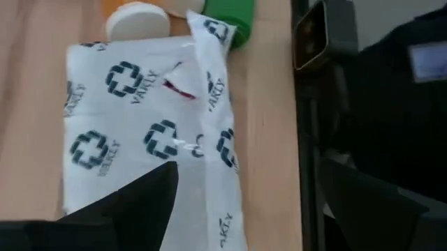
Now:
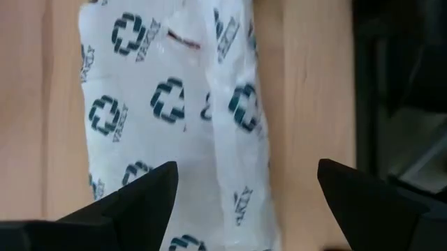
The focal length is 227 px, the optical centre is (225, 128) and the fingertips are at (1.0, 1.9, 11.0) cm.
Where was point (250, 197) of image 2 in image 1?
[230, 223]
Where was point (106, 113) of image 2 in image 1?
[92, 147]
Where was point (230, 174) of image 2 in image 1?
[216, 202]
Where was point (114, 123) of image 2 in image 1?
[101, 157]
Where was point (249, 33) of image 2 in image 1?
[229, 93]
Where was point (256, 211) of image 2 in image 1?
[235, 235]
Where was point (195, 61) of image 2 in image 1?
[189, 108]
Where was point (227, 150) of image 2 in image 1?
[215, 181]
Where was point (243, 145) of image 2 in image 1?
[227, 177]
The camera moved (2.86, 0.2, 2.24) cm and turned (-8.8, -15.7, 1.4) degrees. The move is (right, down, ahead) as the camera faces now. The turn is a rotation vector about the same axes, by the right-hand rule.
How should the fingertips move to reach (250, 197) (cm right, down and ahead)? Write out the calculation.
Same point in image 1: (230, 223)
Lens distortion: small
With the camera's turn undone = (230, 223) rotated by (8.8, 15.7, -1.4) degrees = (294, 186)
Disparity in x = 294 − 250 = 44 px
Pixels from centre = 294 − 225 = 69 px
Depth = (focal length × move right − pixels from centre × move ahead) / disparity = (227 × 2.86 − 69 × 2.24) / 44 = (649.22 − 154.56) / 44 = 494.66 / 44 = 11.2 cm
Right of the camera = (x − centre x) × depth / focal length = (250 − 225) × 11.2 / 227 = 1.2 cm
Down from the camera = (y − centre y) × depth / focal length = (197 − 128) × 11.2 / 227 = 3.4 cm
Offset = (right, down, depth) − fingertips = (1.2, 3.4, 11.2) − (1.0, 1.9, 11.0) = (0.2, 1.5, 0.2) cm
Between the fingers? maybe
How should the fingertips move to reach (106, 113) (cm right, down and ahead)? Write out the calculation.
Same point in image 1: (92, 147)
Lens distortion: small
With the camera's turn undone = (92, 147) rotated by (8.8, 15.7, -1.4) degrees = (166, 114)
Disparity in x = 166 − 106 = 60 px
Pixels from centre = 166 − 225 = -59 px
Depth = (focal length × move right − pixels from centre × move ahead) / disparity = (227 × 2.86 − (-59) × 2.24) / 60 = (649.22 − (-132.16)) / 60 = 781.38 / 60 = 13.0 cm
Right of the camera = (x − centre x) × depth / focal length = (106 − 225) × 13.0 / 227 = -6.8 cm
Down from the camera = (y − centre y) × depth / focal length = (113 − 128) × 13.0 / 227 = -0.9 cm
Offset = (right, down, depth) − fingertips = (-6.8, -0.9, 13.0) − (1.0, 1.9, 11.0) = (-7.8, -2.8, 2.0) cm
Between the fingers? no
